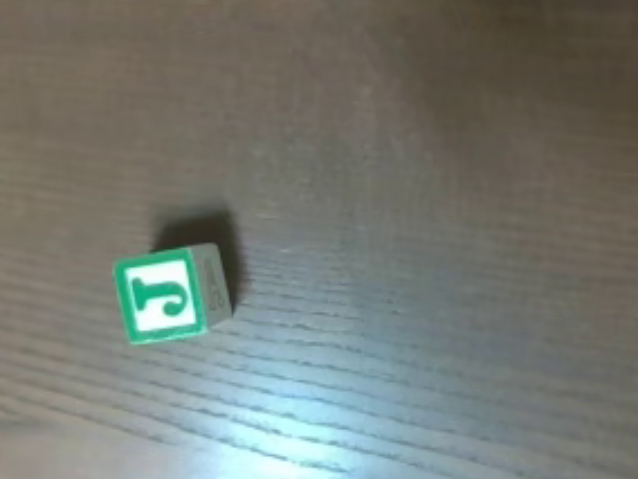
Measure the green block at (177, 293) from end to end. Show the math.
Real span: about 3.7 cm
Endpoints: (123, 304), (224, 284)
Span in pixels = sqrt((224 - 123)^2 + (304 - 284)^2) = 103 px
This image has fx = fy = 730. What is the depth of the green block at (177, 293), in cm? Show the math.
Distance from the camera = focal length * real span / span in pixels = 730 * 3.7 / 103 = 26.2 cm
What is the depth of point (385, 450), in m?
0.272
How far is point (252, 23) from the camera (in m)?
0.265
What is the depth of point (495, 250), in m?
0.257
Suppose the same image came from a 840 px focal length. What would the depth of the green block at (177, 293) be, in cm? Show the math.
Distance from the camera = focal length * real span / span in pixels = 840 * 3.7 / 103 = 30.2 cm
